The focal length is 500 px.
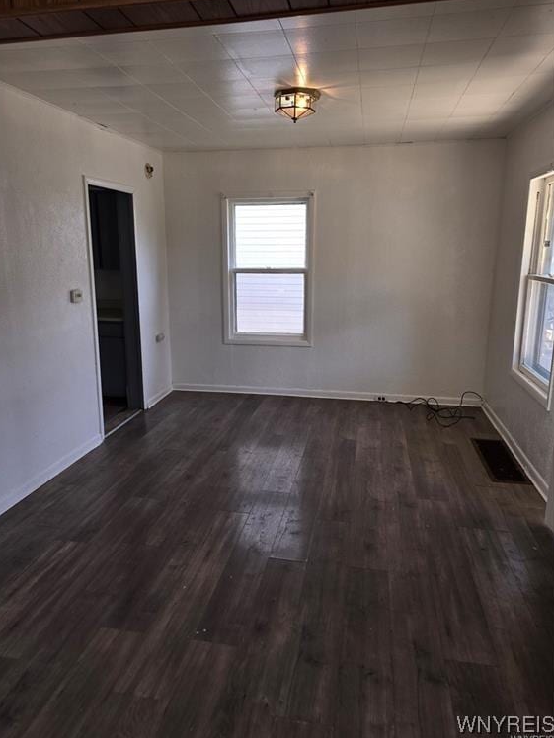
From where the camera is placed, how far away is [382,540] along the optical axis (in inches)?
106

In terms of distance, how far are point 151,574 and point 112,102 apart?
9.47ft

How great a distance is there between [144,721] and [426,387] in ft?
13.2

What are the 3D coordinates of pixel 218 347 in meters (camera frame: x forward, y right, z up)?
(5.38, -0.63, 0.23)

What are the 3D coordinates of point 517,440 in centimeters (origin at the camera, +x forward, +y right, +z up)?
(375, 181, -54)

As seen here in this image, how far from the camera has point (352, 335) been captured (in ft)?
16.6

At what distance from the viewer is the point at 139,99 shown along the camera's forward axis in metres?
3.17

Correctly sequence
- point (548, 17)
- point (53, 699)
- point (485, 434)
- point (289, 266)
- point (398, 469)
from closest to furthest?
point (53, 699), point (548, 17), point (398, 469), point (485, 434), point (289, 266)

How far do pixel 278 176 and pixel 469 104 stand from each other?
2001 mm

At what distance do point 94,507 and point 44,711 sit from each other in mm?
1438

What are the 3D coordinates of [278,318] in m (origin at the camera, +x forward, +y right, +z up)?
(5.25, 0.02, 0.54)

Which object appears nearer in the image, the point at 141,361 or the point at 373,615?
the point at 373,615

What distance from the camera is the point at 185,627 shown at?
2.06 metres

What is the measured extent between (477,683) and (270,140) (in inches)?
167

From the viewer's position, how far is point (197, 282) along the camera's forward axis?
5.25m

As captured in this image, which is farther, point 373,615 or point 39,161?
point 39,161

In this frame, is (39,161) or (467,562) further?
(39,161)

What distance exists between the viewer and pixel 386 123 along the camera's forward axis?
3.86m

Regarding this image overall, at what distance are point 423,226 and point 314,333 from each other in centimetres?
147

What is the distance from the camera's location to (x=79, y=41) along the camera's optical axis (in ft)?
7.52

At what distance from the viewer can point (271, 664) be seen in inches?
73.8

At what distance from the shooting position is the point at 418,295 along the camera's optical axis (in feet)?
15.9

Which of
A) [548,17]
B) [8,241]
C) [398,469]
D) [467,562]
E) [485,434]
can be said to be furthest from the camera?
[485,434]
